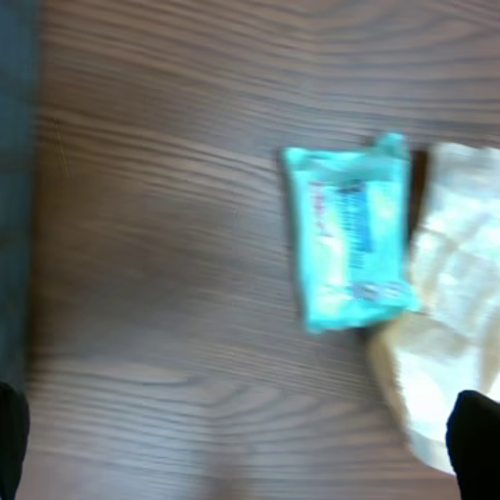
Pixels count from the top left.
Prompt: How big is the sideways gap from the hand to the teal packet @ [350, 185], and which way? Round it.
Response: right by 7 cm

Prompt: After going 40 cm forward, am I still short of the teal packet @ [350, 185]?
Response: no

